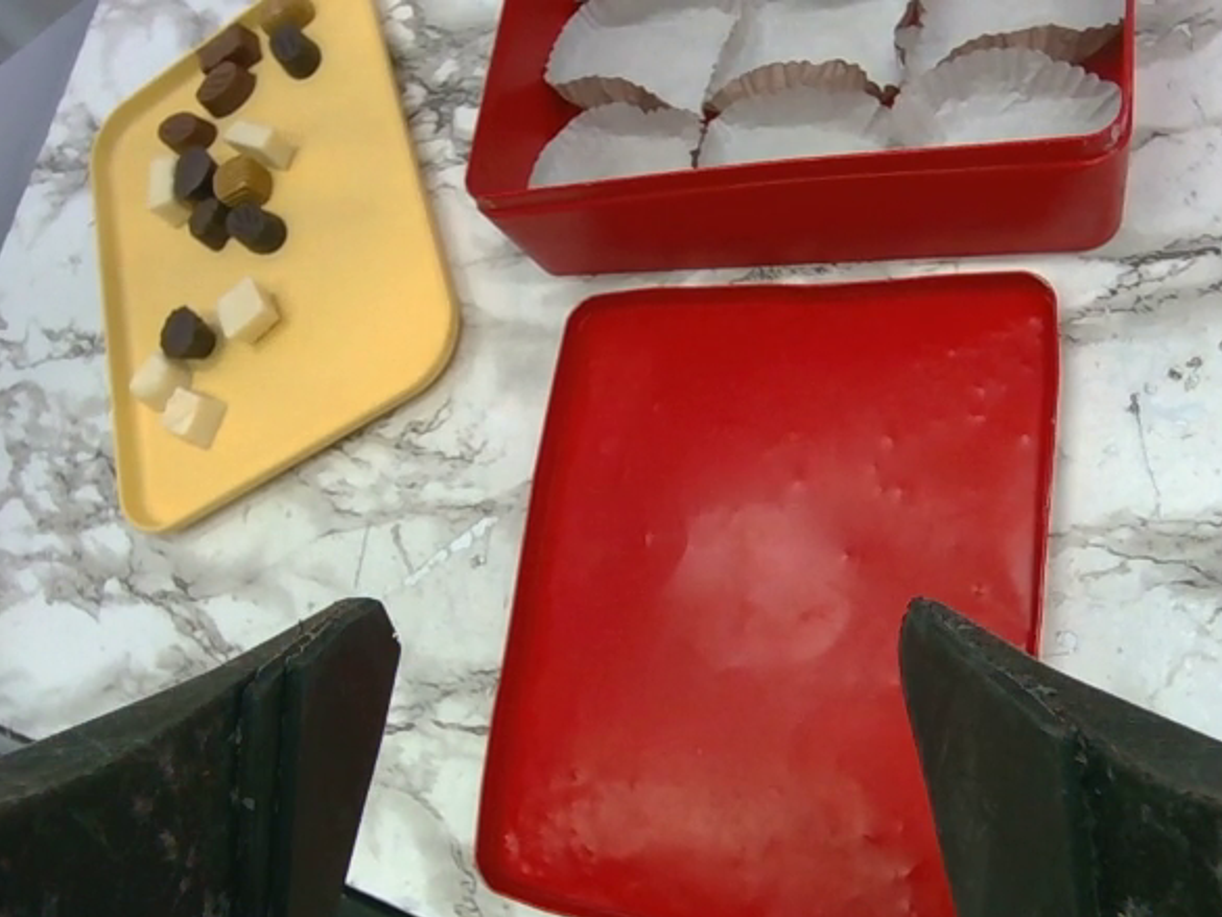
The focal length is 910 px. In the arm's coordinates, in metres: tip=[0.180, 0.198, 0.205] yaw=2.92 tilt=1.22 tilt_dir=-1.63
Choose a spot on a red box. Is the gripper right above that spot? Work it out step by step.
Red box: at (1009, 197)
Where the gripper would land: (883, 716)
Error right in the image ≈ 0.064 m
Error up in the image ≈ 0.164 m
Image right, in the arm's axes = (cos(yaw), sin(yaw)) = (cos(2.92), sin(2.92)) = (-0.976, 0.220)
Image up, in the arm's axes = (-sin(yaw), cos(yaw)) = (-0.220, -0.976)
Move = error right * image right + error up * image up = 0.064 * (-0.976, 0.220) + 0.164 * (-0.220, -0.976) = (-0.099, -0.146) m
Goal = tip + move = (0.180, 0.198) + (-0.099, -0.146) = (0.081, 0.052) m
Distance to move = sqrt((-0.099)^2 + (-0.146)^2) = 0.176 m
Lined up (within 0.02 m)? 0.176 >= 0.02, so no
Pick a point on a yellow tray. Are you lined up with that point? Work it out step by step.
Yellow tray: at (358, 349)
Where the gripper would land: (883, 716)
Error right in the image ≈ -0.247 m
Error up in the image ≈ 0.189 m
Image right, in the arm's axes = (cos(yaw), sin(yaw)) = (cos(2.92), sin(2.92)) = (-0.976, 0.220)
Image up, in the arm's axes = (-sin(yaw), cos(yaw)) = (-0.220, -0.976)
Move = error right * image right + error up * image up = -0.247 * (-0.976, 0.220) + 0.189 * (-0.220, -0.976) = (0.199, -0.239) m
Goal = tip + move = (0.180, 0.198) + (0.199, -0.239) = (0.379, -0.041) m
Distance to move = sqrt(0.199^2 + (-0.239)^2) = 0.311 m
Lined up (within 0.02 m)? 0.311 >= 0.02, so no
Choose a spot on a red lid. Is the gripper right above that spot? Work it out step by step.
Red lid: at (794, 479)
Where the gripper would land: (883, 716)
Error right in the image ≈ -0.026 m
Error up in the image ≈ 0.089 m
Image right, in the arm's axes = (cos(yaw), sin(yaw)) = (cos(2.92), sin(2.92)) = (-0.976, 0.220)
Image up, in the arm's axes = (-sin(yaw), cos(yaw)) = (-0.220, -0.976)
Move = error right * image right + error up * image up = -0.026 * (-0.976, 0.220) + 0.089 * (-0.220, -0.976) = (0.006, -0.093) m
Goal = tip + move = (0.180, 0.198) + (0.006, -0.093) = (0.186, 0.105) m
Distance to move = sqrt(0.006^2 + (-0.093)^2) = 0.093 m
Lined up (within 0.02 m)? 0.093 >= 0.02, so no
